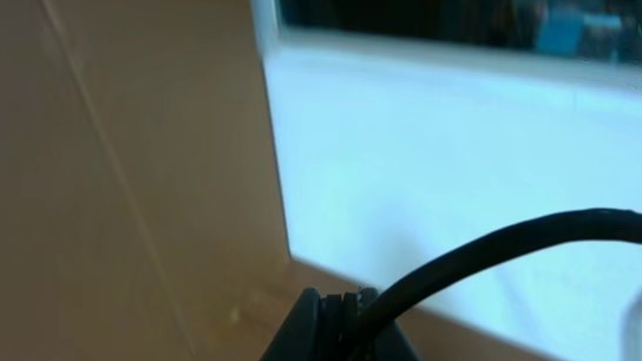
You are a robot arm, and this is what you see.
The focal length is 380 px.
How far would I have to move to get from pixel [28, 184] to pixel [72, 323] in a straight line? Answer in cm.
Approximately 14.9cm
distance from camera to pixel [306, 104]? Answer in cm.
Approximately 51.1cm
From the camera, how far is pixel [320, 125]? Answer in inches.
Approximately 20.3in
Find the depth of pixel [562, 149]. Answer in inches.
Approximately 14.6in
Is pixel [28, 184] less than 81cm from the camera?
Yes
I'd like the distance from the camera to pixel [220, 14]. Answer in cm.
Approximately 43.0cm
